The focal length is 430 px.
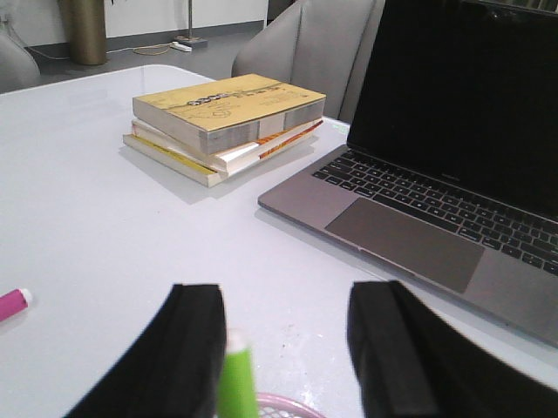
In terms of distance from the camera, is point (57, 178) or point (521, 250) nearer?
point (521, 250)

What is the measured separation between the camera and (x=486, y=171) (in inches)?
20.41

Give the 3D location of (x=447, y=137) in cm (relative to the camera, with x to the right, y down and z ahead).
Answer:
(21.1, -7.6, 53.2)

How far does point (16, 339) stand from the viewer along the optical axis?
0.30 metres

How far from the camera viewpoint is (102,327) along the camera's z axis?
312 millimetres

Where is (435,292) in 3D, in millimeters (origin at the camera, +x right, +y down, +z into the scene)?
(139, 82, 378)

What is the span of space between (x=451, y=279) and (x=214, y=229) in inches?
8.83

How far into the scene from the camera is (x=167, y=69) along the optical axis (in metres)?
0.86

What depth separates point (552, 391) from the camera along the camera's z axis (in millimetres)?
69

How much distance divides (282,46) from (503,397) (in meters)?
0.98

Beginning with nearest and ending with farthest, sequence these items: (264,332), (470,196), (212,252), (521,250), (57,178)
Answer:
(264,332) < (212,252) < (521,250) < (57,178) < (470,196)

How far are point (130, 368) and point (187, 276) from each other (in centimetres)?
29.2

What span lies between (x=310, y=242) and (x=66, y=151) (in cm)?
32.5

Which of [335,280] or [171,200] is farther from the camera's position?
[171,200]

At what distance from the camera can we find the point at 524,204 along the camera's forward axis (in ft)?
1.65

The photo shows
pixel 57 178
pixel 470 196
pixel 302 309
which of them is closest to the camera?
pixel 302 309

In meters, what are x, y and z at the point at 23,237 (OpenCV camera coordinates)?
(-0.226, 0.034, 0.388)

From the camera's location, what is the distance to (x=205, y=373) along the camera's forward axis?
3.23 inches

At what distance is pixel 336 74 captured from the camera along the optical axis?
0.98 meters

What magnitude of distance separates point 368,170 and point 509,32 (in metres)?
0.21

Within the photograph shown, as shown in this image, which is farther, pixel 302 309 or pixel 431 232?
pixel 431 232

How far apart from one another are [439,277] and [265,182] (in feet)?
0.73

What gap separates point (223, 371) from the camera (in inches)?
4.46
